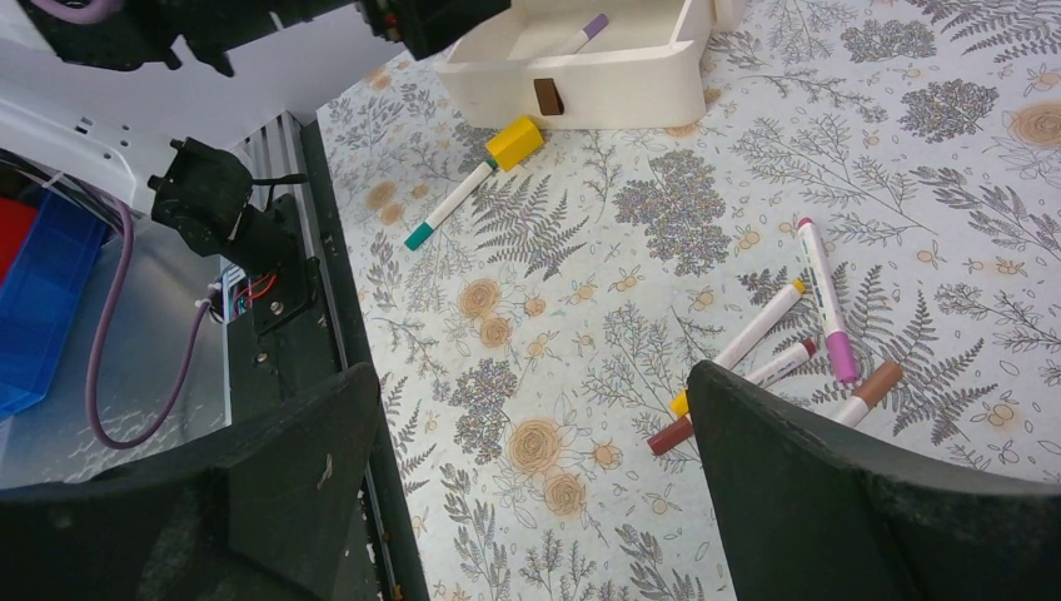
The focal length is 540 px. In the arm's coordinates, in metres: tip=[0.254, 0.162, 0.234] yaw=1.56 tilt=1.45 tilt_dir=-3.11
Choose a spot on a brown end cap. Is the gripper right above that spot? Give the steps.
Brown end cap: pixel (882, 381)
Going straight down, the gripper lands at: (679, 525)
Error right in the image ~ 0.129 m
Error up in the image ~ 0.068 m
Image right, in the arm's axes = (cos(yaw), sin(yaw)) = (cos(1.56), sin(1.56)) = (0.011, 1.000)
Image up, in the arm's axes = (-sin(yaw), cos(yaw)) = (-1.000, 0.011)
Move = error right * image right + error up * image up = 0.129 * (0.011, 1.000) + 0.068 * (-1.000, 0.011) = (-0.067, 0.130) m
New position = tip + move = (0.254, 0.162) + (-0.067, 0.130) = (0.187, 0.292) m
Distance to move = sqrt((-0.067)**2 + 0.130**2) = 0.146 m
Lined up (within 0.02 m)? 0.146 >= 0.02, so no
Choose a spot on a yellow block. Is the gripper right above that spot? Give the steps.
Yellow block: pixel (517, 140)
Going straight down, the gripper lands at: (679, 525)
Error right in the image ~ -0.101 m
Error up in the image ~ 0.356 m
Image right, in the arm's axes = (cos(yaw), sin(yaw)) = (cos(1.56), sin(1.56)) = (0.011, 1.000)
Image up, in the arm's axes = (-sin(yaw), cos(yaw)) = (-1.000, 0.011)
Move = error right * image right + error up * image up = -0.101 * (0.011, 1.000) + 0.356 * (-1.000, 0.011) = (-0.357, -0.097) m
New position = tip + move = (0.254, 0.162) + (-0.357, -0.097) = (-0.103, 0.065) m
Distance to move = sqrt((-0.357)**2 + (-0.097)**2) = 0.370 m
Lined up (within 0.02 m)? 0.370 >= 0.02, so no
